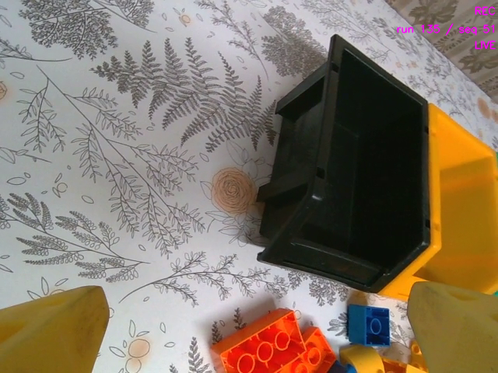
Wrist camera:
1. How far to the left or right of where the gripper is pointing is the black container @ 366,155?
right 11.9 centimetres
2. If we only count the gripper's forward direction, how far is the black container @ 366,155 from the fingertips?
23.5 centimetres
